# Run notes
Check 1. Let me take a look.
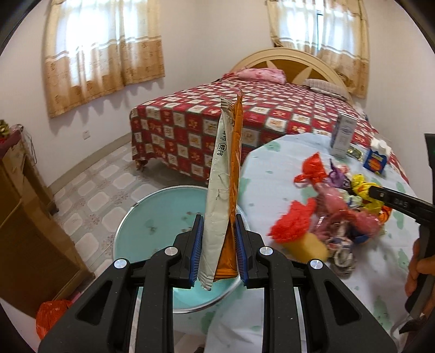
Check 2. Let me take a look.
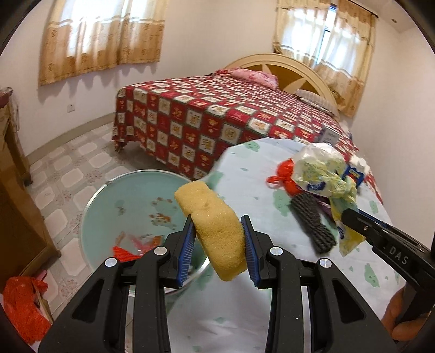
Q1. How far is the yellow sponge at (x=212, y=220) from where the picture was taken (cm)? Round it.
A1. About 11 cm

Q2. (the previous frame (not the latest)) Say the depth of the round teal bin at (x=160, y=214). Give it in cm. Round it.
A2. About 33 cm

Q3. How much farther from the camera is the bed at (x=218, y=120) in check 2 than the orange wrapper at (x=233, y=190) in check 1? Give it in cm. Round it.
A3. 57 cm

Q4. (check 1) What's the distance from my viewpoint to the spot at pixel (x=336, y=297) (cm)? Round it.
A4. About 4 cm

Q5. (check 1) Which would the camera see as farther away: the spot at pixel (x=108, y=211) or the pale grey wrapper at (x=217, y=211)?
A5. The spot at pixel (x=108, y=211)

